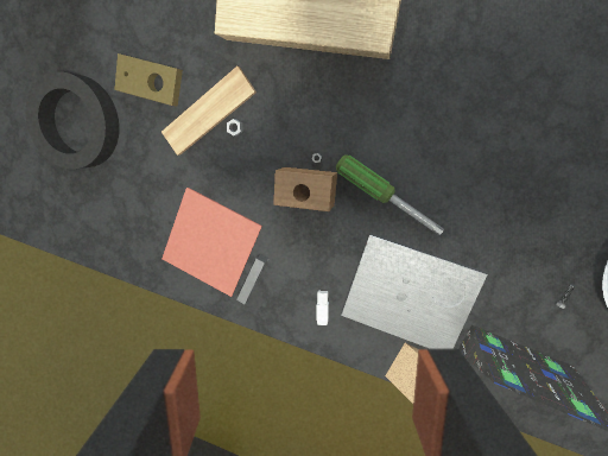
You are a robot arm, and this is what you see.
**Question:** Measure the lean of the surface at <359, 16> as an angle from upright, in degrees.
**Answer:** 90

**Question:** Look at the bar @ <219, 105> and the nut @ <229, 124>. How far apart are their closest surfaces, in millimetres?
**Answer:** 8

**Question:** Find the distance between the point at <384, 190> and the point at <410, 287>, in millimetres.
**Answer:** 115

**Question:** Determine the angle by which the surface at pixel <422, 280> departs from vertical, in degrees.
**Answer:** 90

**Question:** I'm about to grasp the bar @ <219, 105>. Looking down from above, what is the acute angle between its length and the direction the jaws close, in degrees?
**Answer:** 35

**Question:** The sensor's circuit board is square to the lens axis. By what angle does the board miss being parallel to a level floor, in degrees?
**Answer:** 19

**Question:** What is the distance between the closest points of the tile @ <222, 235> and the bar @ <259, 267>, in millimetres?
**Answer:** 11

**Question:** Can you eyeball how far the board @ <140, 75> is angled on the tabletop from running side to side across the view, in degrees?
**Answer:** 14

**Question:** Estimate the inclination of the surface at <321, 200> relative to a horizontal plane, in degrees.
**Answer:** 0

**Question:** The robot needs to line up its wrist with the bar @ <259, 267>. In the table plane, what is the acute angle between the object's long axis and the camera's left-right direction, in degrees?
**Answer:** 64

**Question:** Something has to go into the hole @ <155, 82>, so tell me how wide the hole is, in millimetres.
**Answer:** 20

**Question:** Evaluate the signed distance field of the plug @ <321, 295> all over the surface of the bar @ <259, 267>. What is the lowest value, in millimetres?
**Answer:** 71

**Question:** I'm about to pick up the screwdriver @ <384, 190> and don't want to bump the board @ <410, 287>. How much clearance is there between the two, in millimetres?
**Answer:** 24

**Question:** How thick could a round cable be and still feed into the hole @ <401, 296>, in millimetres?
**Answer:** 11

